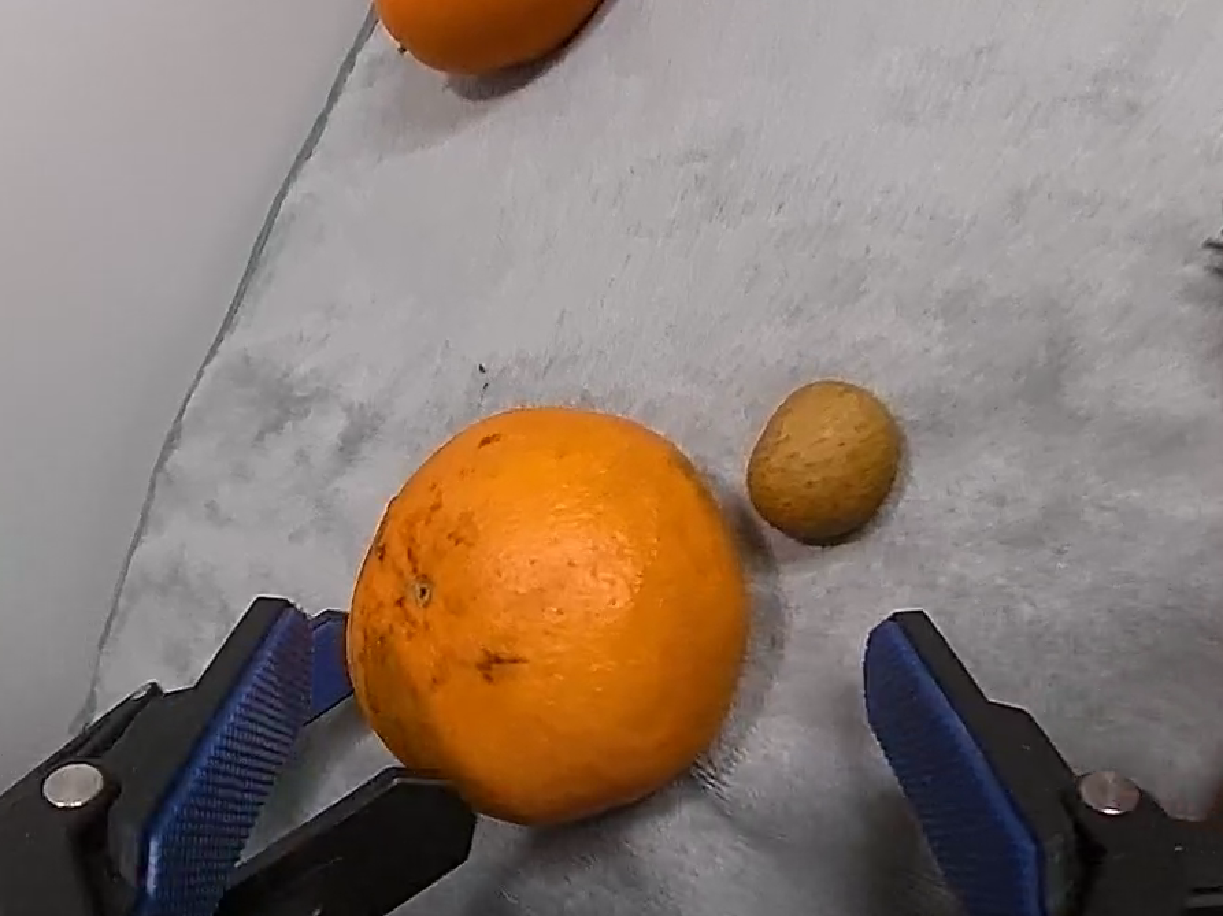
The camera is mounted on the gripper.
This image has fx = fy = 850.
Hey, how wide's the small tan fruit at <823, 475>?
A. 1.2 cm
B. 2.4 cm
B. 2.4 cm
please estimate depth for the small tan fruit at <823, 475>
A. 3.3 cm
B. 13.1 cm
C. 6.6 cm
B. 13.1 cm
